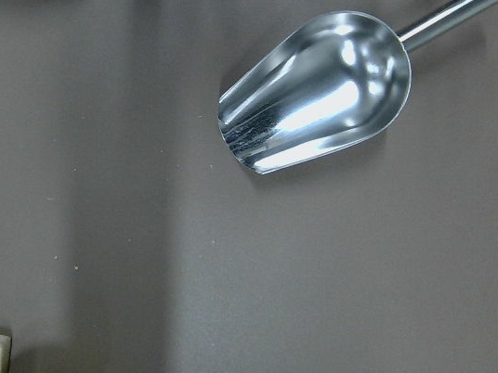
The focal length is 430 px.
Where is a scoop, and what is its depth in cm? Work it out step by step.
Location: (320, 92)
Opposite edges: (351, 11), (391, 122)
Size in pixels = sqrt((391 - 351)^2 + (122 - 11)^2) = 118 px
Real size: about 8.8 cm
Distance from the camera = focal length * real size / size in pixels = 430 * 8.8 / 118 = 32.1 cm
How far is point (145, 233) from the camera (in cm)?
36.3
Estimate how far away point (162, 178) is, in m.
0.362
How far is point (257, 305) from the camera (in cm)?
36.2
